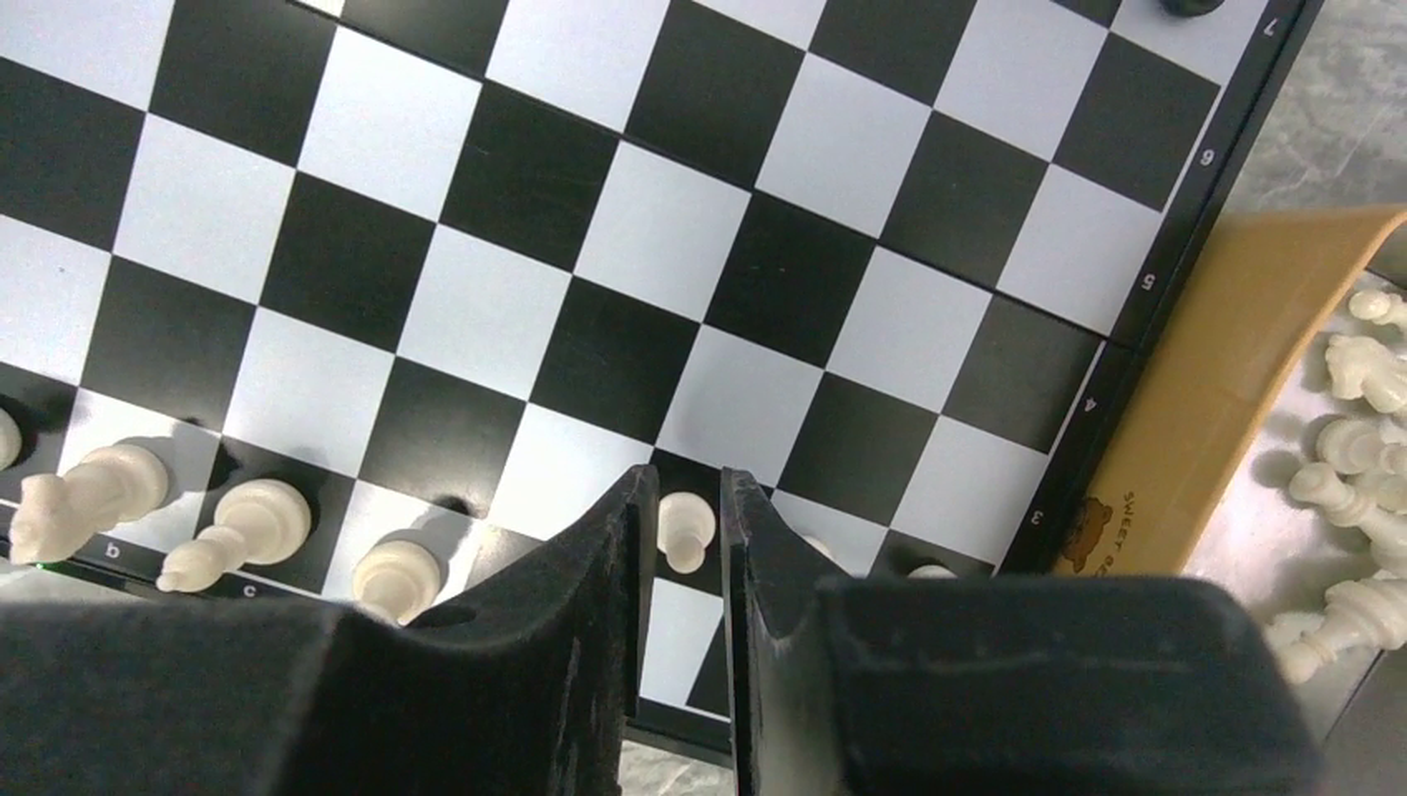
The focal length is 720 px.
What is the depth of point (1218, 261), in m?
0.178
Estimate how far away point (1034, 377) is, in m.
0.179
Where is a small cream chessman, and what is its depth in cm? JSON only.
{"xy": [256, 534], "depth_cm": 15.8}
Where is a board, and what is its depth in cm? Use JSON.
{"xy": [457, 256], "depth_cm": 16.2}
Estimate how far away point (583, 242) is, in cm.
16.4
